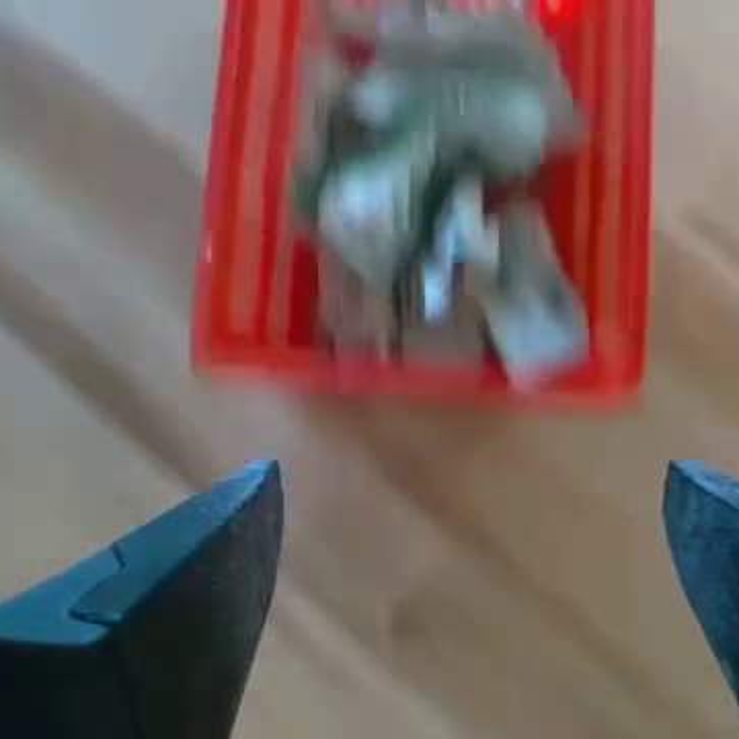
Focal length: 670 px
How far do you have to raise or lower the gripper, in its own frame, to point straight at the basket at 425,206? Move 1.3 in up.
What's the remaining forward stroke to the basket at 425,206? 4.1 in more.
